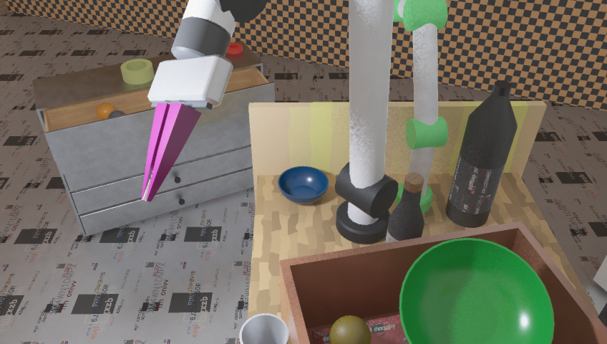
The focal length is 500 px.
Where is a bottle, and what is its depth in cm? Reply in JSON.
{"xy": [482, 158], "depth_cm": 93.9}
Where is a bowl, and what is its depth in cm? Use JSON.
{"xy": [303, 184], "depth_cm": 114.4}
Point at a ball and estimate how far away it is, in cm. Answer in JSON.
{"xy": [350, 331], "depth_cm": 66.6}
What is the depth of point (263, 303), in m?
0.896
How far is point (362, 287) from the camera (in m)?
0.816
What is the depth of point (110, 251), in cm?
205.4
